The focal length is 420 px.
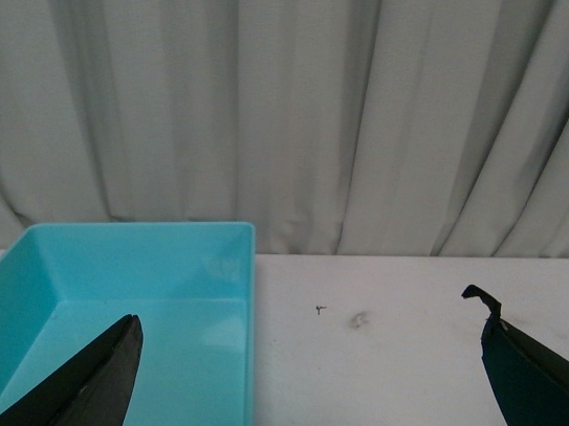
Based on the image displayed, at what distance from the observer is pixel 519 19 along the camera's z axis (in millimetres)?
434

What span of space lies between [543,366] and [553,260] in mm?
610

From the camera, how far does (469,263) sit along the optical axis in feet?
1.908

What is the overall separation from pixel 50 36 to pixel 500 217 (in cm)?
55.9

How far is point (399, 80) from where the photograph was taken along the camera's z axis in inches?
17.16

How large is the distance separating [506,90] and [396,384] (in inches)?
13.24

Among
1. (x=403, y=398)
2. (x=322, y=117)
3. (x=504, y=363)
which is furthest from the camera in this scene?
(x=322, y=117)

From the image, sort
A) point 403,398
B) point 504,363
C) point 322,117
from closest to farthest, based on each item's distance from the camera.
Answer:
point 504,363 → point 403,398 → point 322,117

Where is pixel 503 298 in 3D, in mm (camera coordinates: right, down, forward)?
(268, 105, 517)

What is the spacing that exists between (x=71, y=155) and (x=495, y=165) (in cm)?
49.3

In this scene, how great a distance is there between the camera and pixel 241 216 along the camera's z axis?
1.749 ft

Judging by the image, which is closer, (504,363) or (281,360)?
(504,363)

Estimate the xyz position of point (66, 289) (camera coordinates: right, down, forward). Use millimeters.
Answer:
(-252, 88, 468)

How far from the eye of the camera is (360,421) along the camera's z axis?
14.24 inches

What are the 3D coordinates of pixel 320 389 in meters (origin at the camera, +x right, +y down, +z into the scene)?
(0.033, 0.167, 0.388)

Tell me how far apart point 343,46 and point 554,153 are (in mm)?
284

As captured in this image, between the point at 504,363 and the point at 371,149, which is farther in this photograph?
the point at 371,149

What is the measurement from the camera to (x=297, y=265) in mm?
560

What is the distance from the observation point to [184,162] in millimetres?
490

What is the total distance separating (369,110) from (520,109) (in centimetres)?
16.5

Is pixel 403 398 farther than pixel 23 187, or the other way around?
pixel 23 187

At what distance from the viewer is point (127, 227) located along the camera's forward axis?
1.434ft

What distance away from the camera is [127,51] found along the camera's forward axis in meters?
0.416
